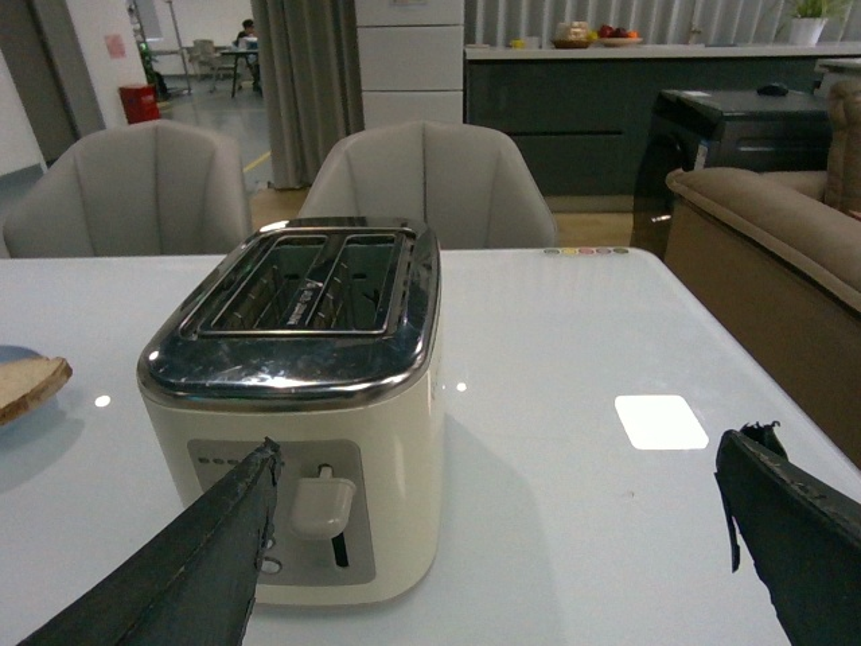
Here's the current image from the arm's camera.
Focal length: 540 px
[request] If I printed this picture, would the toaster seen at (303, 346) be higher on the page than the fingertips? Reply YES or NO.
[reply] YES.
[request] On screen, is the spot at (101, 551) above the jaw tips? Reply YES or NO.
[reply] NO.
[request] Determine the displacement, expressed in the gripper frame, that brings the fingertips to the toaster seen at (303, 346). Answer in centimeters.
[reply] left by 7.3, down by 7.1, forward by 15.0
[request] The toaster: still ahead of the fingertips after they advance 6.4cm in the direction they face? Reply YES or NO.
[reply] YES.
